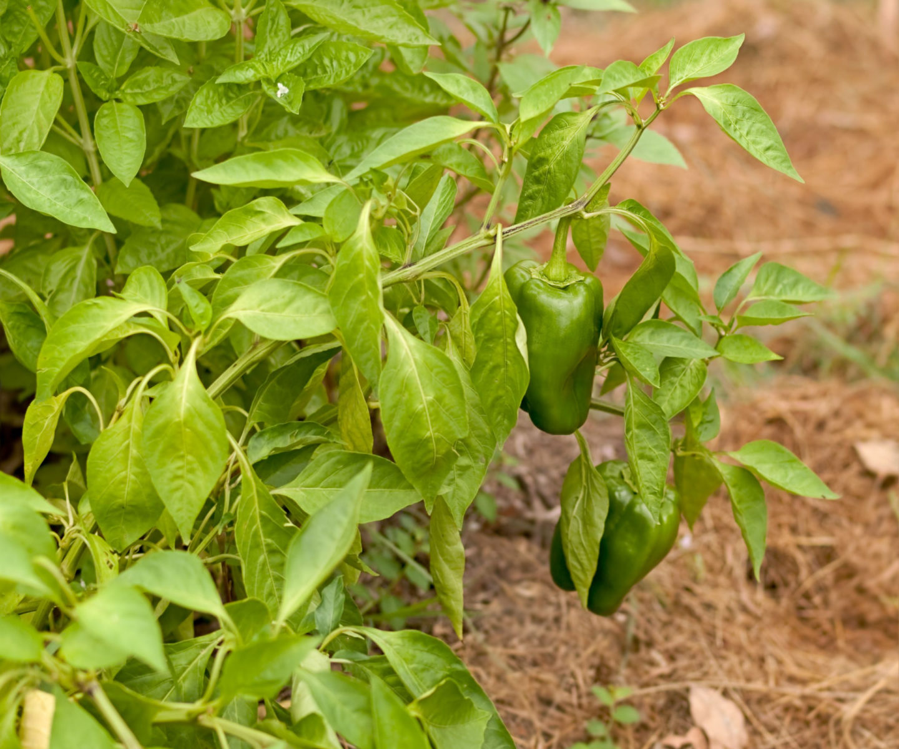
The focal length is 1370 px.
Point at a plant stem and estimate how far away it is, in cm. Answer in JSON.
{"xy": [517, 228], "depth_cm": 78.4}
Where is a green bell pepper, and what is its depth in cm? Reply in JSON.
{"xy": [557, 336], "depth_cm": 83.9}
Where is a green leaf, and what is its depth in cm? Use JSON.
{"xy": [498, 351], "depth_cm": 77.0}
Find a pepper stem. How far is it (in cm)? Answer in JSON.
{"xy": [559, 253], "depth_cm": 83.7}
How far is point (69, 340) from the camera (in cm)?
71.5
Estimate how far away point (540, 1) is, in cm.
101.6
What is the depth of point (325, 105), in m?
0.947
